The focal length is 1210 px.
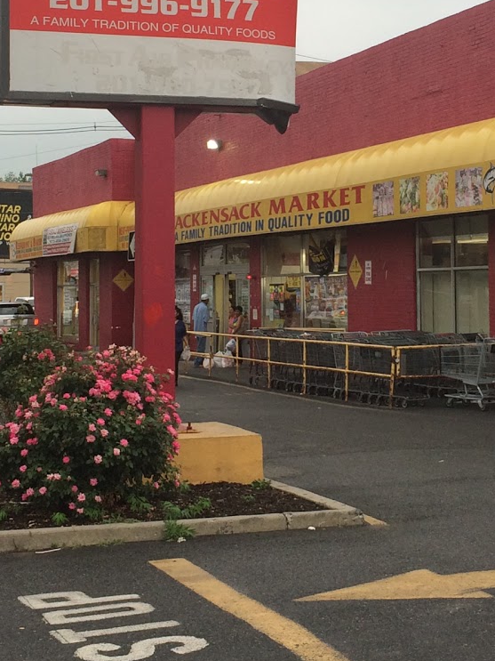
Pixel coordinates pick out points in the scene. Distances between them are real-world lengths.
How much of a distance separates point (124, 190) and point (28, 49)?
83.1ft

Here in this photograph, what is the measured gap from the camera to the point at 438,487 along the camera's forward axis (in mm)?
11687

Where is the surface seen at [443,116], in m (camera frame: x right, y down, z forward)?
(3.59, -3.90, 21.65)

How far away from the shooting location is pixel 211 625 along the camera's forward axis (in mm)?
6880

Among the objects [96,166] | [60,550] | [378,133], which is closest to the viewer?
[60,550]

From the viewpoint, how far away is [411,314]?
912 inches

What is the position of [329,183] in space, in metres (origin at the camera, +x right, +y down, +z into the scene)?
(1.63, -2.93, 23.93)

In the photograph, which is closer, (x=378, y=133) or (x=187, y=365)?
(x=378, y=133)

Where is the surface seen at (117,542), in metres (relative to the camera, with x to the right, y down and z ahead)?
(-0.95, 1.53, 9.13)

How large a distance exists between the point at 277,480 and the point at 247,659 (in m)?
5.97

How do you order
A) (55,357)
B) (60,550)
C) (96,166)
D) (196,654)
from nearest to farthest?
(196,654), (60,550), (55,357), (96,166)

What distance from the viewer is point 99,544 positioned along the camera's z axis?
9.07m

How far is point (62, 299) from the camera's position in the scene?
137 feet

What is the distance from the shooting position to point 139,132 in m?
11.8

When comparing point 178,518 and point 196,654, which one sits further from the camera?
point 178,518

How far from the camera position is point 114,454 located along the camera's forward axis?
9.42m

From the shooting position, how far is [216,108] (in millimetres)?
12299

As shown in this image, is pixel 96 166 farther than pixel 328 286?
Yes

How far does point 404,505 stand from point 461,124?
1174 centimetres

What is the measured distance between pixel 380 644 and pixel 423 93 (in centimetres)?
1720

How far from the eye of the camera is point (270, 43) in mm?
12183

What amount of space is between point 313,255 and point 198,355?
4691 millimetres

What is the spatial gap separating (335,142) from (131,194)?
39.4 ft
